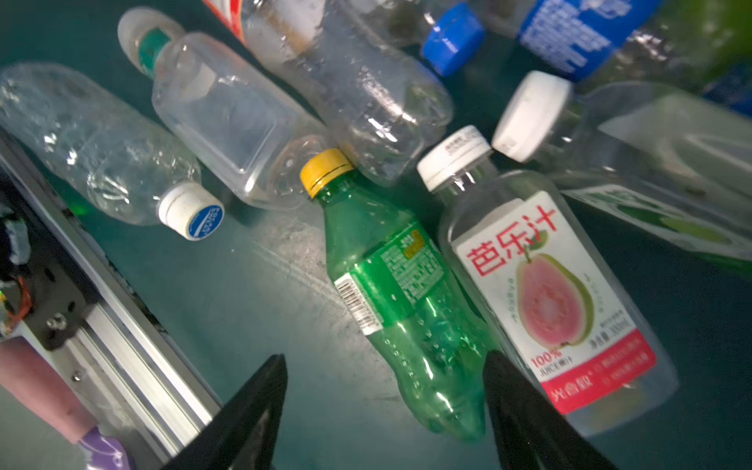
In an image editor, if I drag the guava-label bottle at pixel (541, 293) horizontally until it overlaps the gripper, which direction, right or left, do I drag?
Left.
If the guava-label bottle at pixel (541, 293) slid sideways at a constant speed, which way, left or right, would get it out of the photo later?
Left.
